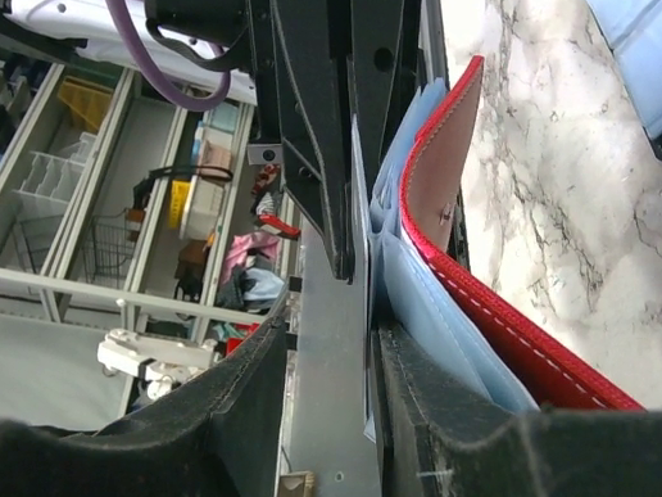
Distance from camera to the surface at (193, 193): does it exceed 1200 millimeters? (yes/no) yes
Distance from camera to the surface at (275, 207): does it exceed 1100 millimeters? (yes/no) yes
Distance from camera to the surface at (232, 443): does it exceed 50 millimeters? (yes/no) yes
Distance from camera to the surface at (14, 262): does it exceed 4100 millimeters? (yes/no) no
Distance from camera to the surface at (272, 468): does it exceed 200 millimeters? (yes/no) no
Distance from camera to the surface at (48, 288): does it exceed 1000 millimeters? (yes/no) yes
